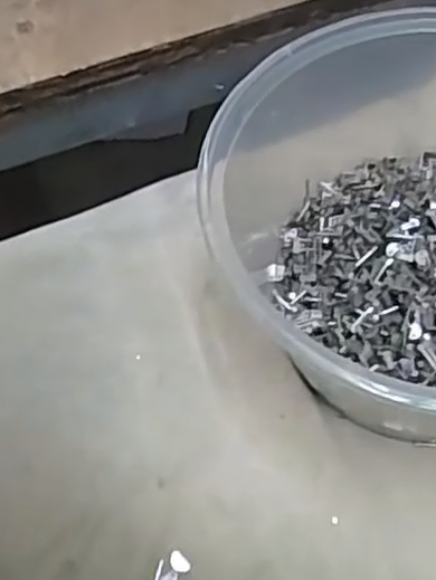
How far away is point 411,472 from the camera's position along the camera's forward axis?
24.5cm

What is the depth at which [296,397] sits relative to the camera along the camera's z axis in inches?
10.06

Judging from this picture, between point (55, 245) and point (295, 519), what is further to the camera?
point (55, 245)

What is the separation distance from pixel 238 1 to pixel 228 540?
0.703 feet

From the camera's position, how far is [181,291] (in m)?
0.275

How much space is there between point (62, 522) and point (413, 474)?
0.365 feet

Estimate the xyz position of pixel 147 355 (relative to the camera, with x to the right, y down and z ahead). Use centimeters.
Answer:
(-2.4, 2.3, 26.5)

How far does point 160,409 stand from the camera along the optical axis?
0.254 metres

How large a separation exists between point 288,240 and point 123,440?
3.56 inches

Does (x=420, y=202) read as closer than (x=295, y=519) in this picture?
No

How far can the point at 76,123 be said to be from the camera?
350 mm

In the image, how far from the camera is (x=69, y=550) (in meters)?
0.234

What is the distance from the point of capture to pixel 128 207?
0.314m

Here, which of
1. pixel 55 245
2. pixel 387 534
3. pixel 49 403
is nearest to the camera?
pixel 387 534

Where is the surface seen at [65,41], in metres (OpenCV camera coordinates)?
(-0.065, -0.107, 0.322)

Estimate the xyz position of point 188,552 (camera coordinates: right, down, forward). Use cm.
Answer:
(-0.9, 7.8, 23.1)

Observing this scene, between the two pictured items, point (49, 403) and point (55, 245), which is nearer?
point (49, 403)

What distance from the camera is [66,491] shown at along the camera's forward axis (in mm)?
242

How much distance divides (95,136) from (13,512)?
0.192 metres

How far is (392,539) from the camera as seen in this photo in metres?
0.231

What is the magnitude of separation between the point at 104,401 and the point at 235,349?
0.156 feet

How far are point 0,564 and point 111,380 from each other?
6.5cm

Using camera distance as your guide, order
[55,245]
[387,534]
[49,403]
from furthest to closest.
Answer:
[55,245]
[49,403]
[387,534]
